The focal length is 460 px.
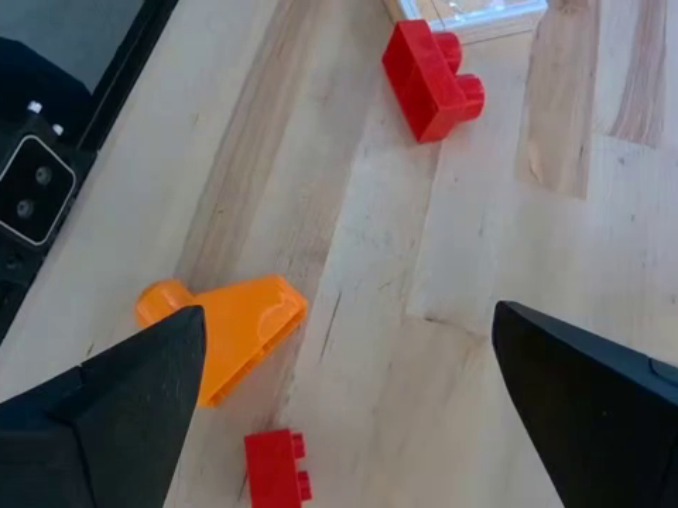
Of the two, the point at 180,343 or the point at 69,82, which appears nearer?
the point at 180,343

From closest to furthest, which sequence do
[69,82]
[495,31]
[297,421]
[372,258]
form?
[297,421]
[372,258]
[69,82]
[495,31]

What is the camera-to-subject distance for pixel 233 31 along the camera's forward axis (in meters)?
0.293

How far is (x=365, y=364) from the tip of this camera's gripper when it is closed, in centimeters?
12.4

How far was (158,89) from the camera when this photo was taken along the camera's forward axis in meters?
0.273

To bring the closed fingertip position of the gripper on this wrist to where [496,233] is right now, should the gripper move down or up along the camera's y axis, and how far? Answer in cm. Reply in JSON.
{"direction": "up", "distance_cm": 2.9}

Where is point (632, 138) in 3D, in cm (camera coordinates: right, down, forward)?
(17.9, -7.0, 28.8)

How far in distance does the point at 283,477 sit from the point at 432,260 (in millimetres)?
132

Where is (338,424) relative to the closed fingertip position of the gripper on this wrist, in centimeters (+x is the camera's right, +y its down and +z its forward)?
(-0.6, 6.2, 10.8)

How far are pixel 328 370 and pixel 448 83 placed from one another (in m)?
0.165

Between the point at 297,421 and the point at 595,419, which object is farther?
the point at 297,421

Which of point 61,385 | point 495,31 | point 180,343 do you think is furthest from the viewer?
point 495,31

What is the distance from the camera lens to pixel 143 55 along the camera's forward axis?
11.05 inches

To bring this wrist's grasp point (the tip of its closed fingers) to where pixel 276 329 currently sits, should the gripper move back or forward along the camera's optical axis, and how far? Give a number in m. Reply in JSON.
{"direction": "forward", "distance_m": 0.089}

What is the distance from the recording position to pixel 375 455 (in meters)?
0.214

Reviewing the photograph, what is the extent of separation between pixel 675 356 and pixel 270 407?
208mm

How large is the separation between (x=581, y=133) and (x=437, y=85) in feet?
0.337

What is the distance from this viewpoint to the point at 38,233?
21.8cm

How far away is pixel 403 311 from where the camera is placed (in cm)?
23.9

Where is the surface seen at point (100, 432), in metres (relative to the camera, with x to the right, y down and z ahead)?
(-0.033, 0.025, 0.061)

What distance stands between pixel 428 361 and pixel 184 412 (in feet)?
0.530

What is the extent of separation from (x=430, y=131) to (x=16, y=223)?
21.7 centimetres

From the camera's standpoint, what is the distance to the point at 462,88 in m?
0.256

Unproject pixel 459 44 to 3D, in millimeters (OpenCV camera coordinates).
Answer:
(71, -124, 273)

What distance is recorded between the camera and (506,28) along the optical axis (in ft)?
0.989

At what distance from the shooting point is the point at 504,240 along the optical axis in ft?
0.844

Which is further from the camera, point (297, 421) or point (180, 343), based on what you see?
point (297, 421)
